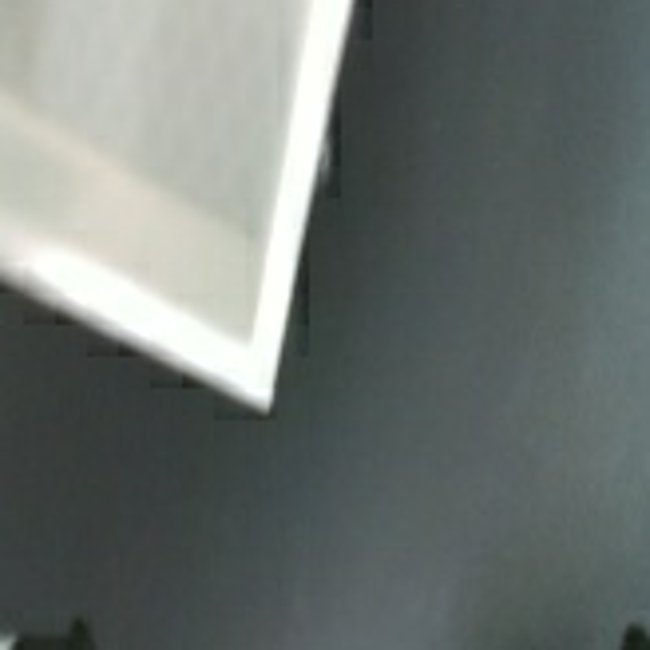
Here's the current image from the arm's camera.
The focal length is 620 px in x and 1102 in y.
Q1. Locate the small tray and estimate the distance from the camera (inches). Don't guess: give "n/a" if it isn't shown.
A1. column 85, row 112, 5.2 inches

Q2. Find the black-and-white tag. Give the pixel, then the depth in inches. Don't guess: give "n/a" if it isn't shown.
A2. n/a

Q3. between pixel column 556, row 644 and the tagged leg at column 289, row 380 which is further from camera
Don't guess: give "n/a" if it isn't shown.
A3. n/a

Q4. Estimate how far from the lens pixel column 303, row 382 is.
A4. 5.9 inches

